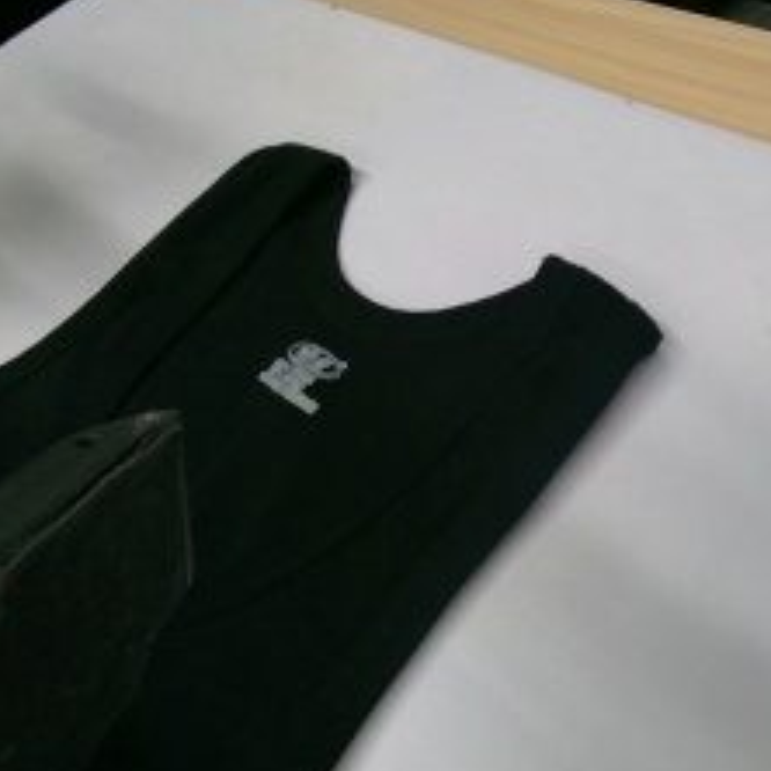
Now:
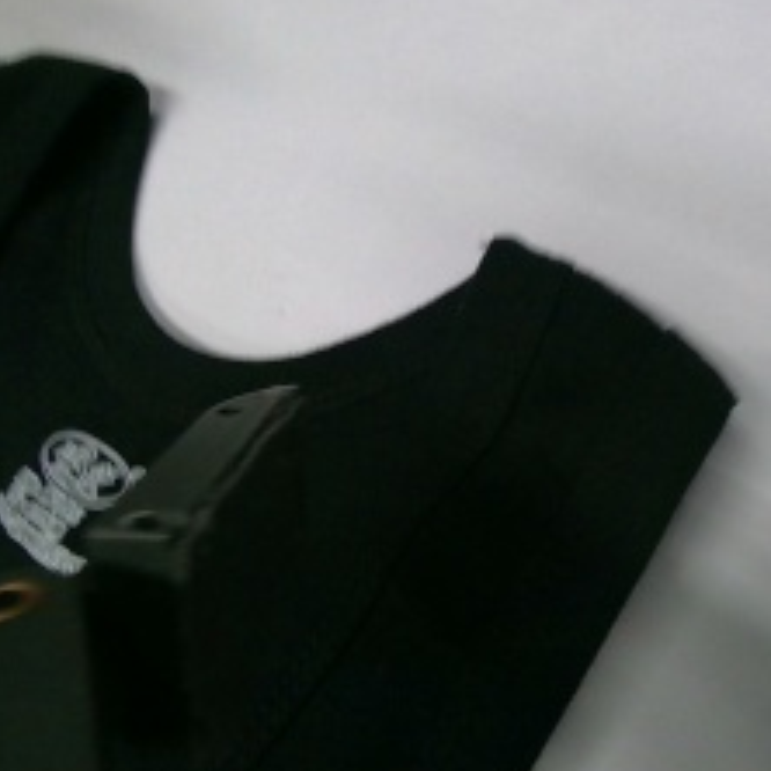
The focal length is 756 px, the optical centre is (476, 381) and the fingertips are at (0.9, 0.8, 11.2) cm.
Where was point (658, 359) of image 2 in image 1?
[625, 314]
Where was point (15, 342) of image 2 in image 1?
[270, 296]
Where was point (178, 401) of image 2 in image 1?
[365, 329]
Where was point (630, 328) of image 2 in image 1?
[612, 299]
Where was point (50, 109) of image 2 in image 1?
[296, 175]
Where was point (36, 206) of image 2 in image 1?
[282, 226]
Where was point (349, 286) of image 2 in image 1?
[463, 279]
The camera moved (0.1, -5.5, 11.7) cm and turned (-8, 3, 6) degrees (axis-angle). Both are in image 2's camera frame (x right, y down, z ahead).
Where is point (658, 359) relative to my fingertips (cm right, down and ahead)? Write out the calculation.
In image 1: (625, 314)
Lens distortion: small
Corrected for the turn = (625, 314) rotated by (8, -3, -6) degrees = (574, 193)
Parallax in y = 193 - 359 = -166 px
Pixels from centre = 193 - 381 = -188 px
Depth = (focal length · move down - pixels from centre · move ahead) / parallax = (756 · (-5.5) - (-188) · 11.7) / (-166) = (-4158 - (-2199.6)) / (-166) = -1958.4 / (-166) = 11.8 cm
Right of the camera = (x - centre x) · depth / focal length = (658 - 476) · 11.8 / 756 = 2.8 cm
Down from the camera = (y - centre y) · depth / focal length = (359 - 381) · 11.8 / 756 = -0.3 cm
Offset = (right, down, depth) - fingertips = (2.8, -0.3, 11.8) - (0.9, 0.8, 11.2) = (1.9, -1.1, 0.6) cm
Between the fingers? maybe
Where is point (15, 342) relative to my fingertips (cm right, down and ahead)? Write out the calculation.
In image 1: (270, 296)
Lens distortion: small
Corrected for the turn = (270, 296) rotated by (8, -3, -6) degrees = (207, 210)
Parallax in x = 207 - 15 = 192 px
Pixels from centre = 207 - 476 = -269 px
Depth = (focal length · move right - pixels from centre · move ahead) / parallax = (756 · 0.1 - (-269) · 11.7) / 192 = (75.6 - (-3147.3)) / 192 = 3222.9 / 192 = 16.8 cm
Right of the camera = (x - centre x) · depth / focal length = (15 - 476) · 16.8 / 756 = -10.2 cm
Down from the camera = (y - centre y) · depth / focal length = (342 - 381) · 16.8 / 756 = -0.9 cm
Offset = (right, down, depth) - fingertips = (-10.2, -0.9, 16.8) - (0.9, 0.8, 11.2) = (-11.1, -1.7, 5.6) cm
Between the fingers? no
